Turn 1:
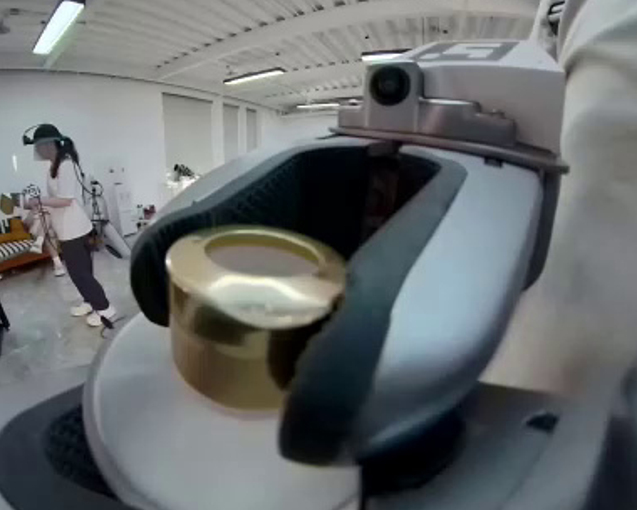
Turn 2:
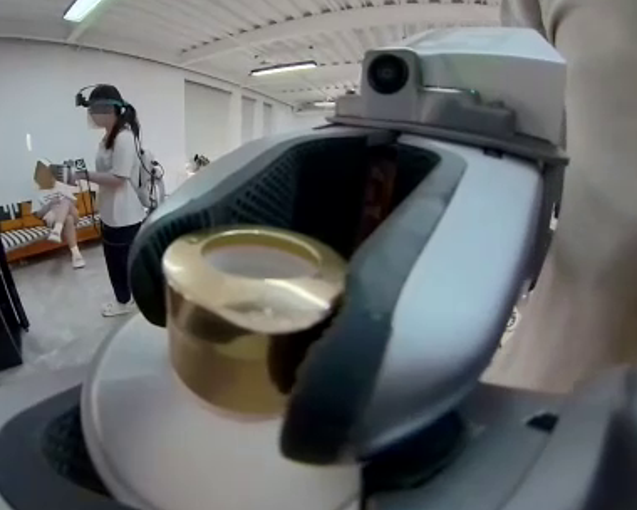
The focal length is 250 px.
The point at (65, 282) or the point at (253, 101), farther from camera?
the point at (253, 101)
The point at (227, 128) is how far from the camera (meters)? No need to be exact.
approx. 5.1 m
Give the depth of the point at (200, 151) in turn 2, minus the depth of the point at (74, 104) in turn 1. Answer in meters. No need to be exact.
2.3 m
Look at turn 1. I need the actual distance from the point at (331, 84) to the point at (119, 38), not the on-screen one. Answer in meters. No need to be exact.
approx. 4.4 m
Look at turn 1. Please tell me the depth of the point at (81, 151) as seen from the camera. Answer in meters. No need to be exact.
approx. 2.6 m
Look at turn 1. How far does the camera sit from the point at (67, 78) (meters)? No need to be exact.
approx. 2.0 m
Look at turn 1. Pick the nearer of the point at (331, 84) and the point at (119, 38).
the point at (119, 38)
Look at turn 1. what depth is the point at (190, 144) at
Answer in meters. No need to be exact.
approx. 4.8 m
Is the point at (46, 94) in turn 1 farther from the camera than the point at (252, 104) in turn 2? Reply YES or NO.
NO
